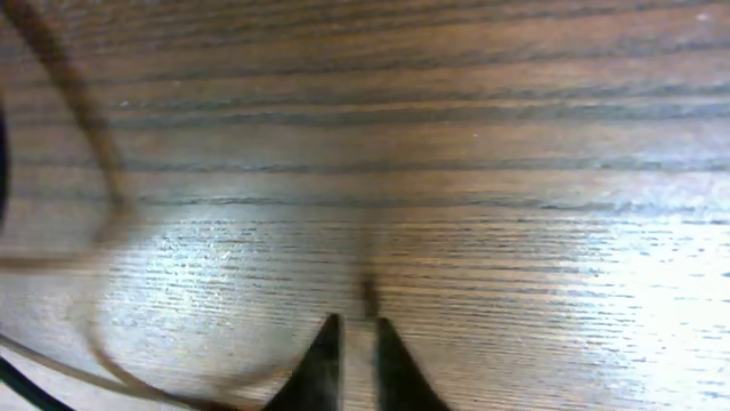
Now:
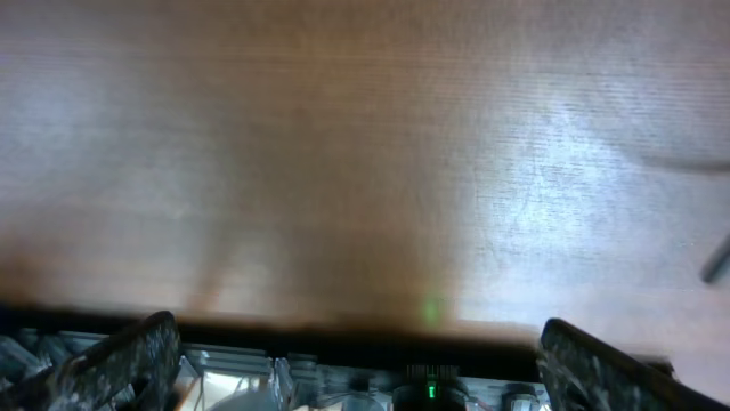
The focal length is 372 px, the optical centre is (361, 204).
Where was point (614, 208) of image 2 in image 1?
out of view
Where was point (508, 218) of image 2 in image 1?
out of view
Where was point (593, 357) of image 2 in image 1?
on the gripper
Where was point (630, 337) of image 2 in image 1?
out of view
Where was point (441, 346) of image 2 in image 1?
out of view
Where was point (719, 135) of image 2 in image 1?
out of view
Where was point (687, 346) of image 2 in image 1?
out of view
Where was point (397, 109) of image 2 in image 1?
out of view
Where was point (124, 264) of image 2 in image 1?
out of view
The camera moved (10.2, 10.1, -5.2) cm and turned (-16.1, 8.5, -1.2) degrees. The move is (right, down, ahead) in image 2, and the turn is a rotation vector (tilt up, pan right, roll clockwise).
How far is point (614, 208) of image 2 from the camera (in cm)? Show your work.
Match in image 1: out of view, so can't triangulate
Depth ≈ 20.9 cm
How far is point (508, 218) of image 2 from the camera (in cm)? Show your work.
Match in image 1: out of view, so can't triangulate
Depth ≈ 22.4 cm
